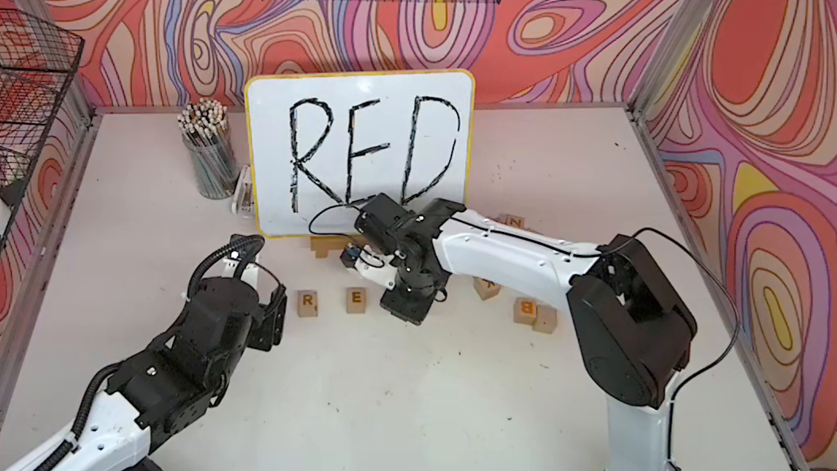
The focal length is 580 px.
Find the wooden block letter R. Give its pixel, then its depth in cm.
(308, 303), 91.8 cm
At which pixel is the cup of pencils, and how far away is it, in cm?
(205, 126), 94.7 cm
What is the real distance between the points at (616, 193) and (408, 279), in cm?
55.8
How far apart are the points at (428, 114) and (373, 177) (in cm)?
13.4
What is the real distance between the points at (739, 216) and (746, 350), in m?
0.22
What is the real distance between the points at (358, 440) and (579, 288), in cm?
45.4
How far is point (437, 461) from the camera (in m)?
0.80
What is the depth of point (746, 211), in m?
0.95
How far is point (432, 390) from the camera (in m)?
0.87
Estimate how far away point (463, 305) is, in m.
0.95
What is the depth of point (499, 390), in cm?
86.4
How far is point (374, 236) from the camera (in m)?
0.77
